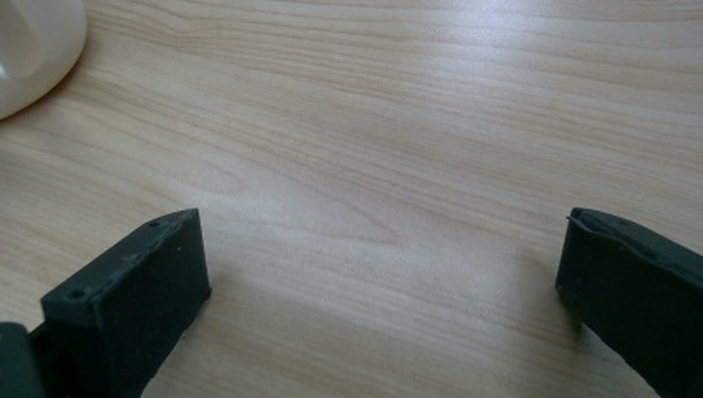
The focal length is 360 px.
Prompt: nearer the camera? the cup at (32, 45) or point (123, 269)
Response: Point (123, 269).

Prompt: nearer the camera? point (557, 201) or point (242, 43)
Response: Point (557, 201).

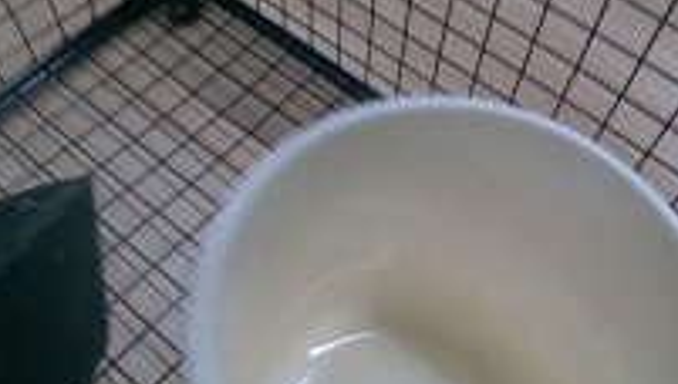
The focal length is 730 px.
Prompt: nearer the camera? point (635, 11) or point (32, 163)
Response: Point (32, 163).

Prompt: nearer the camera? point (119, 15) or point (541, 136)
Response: Point (541, 136).

